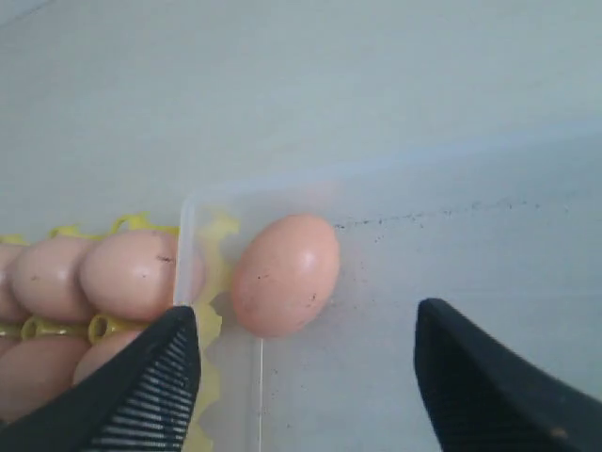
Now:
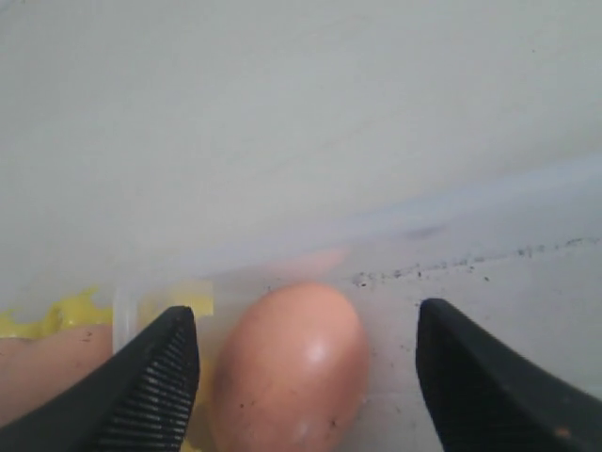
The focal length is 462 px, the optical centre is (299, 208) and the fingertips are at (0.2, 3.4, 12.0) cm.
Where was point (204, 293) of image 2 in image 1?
[234, 217]
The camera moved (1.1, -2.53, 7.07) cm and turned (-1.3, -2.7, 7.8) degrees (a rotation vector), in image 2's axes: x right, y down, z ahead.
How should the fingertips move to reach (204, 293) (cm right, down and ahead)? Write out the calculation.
Same point in image 1: (234, 217)
Lens distortion: small
Corrected for the turn = (234, 217) rotated by (1.3, 2.7, -7.8) degrees = (257, 214)
Shift in y = 214 - 293 = -79 px
Pixels from centre = 214 - 208 = 6 px
Depth = (focal length · move down - pixels from centre · move ahead) / shift = (462 · (-2.53) - 6 · 7.07) / (-79) = (-1168.86 - 42.42) / (-79) = -1211.28 / (-79) = 15.3 cm
Right of the camera = (x - centre x) · depth / focal length = (204 - 299) · 15.3 / 462 = -3.1 cm
Down from the camera = (y - centre y) · depth / focal length = (293 - 208) · 15.3 / 462 = 2.8 cm
From the fingertips = (right, down, depth) - fingertips = (-3.1, 2.8, 15.3) - (0.2, 3.4, 12.0) = (-3.3, -0.6, 3.3) cm
Would closing now pinch that exact spot? no
